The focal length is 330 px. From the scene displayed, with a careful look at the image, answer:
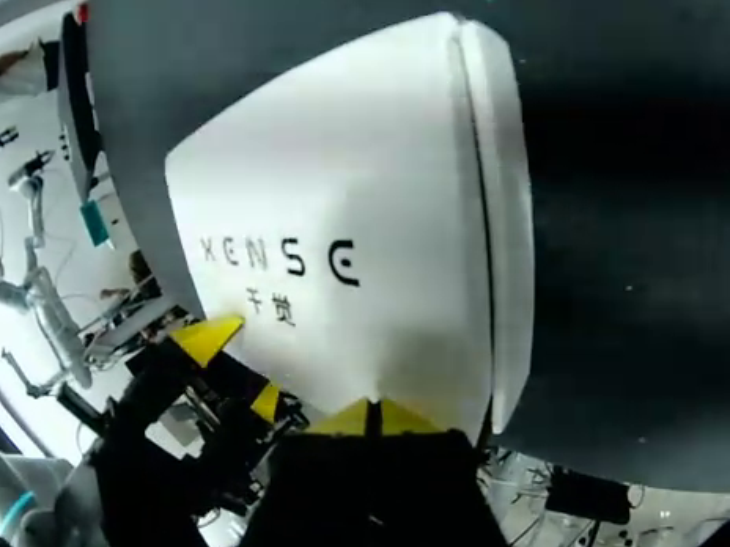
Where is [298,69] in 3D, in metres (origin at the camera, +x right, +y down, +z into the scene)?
(-0.022, -0.067, 0.093)

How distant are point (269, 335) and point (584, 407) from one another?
167mm

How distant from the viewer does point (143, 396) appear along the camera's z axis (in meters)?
0.127

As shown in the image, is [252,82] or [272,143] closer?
[272,143]

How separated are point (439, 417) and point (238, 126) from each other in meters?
0.140

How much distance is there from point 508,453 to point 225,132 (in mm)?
1156

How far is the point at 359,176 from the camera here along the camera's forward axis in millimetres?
93

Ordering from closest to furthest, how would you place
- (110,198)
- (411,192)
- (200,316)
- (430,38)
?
(430,38), (411,192), (200,316), (110,198)

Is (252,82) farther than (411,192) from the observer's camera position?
Yes

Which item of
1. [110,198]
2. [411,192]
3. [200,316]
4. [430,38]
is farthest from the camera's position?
[110,198]

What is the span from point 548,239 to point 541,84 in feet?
0.186

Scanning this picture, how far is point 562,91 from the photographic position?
0.262 feet

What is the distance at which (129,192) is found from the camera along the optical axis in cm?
43.6

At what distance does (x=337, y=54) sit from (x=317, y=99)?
16mm

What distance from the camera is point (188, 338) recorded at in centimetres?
15.0

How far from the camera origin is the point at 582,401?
0.424 ft

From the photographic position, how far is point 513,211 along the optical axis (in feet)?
0.281

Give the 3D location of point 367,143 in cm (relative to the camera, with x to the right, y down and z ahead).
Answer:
(0.1, -3.6, 8.7)

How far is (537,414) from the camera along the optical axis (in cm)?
15.2

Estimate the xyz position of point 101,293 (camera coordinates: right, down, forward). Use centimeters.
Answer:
(-221.7, 16.4, 211.8)

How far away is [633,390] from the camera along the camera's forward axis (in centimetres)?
10.8

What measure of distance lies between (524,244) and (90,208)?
2.785 m

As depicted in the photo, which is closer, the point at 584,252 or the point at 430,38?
the point at 430,38
